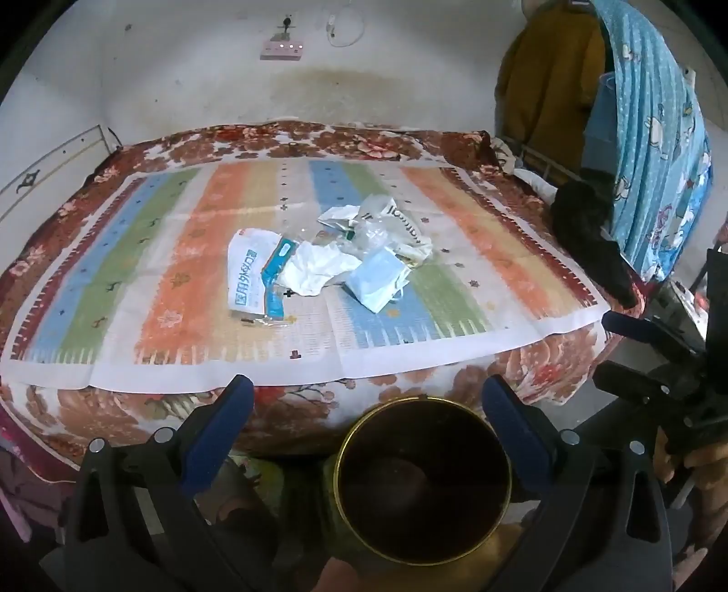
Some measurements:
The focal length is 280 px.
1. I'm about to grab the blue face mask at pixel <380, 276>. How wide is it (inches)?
3 in
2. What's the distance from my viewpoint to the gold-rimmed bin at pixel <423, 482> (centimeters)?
43 cm
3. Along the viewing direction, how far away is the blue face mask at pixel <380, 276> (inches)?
16 in
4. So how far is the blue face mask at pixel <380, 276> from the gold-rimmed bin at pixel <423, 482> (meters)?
0.38 m
